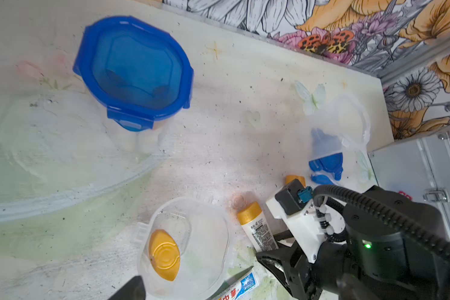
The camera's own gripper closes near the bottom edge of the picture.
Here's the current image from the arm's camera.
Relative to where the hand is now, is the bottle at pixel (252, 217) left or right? right
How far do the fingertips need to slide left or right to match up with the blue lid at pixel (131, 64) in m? 0.093 m to the left
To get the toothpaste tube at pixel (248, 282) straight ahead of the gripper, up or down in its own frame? down
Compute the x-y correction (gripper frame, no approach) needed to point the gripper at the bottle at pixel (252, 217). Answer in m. 0.011 m to the right, 0.114 m down
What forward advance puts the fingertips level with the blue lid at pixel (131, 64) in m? about 0.124 m
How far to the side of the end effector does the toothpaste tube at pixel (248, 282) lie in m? 0.005 m to the right
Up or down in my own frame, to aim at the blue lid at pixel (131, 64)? up
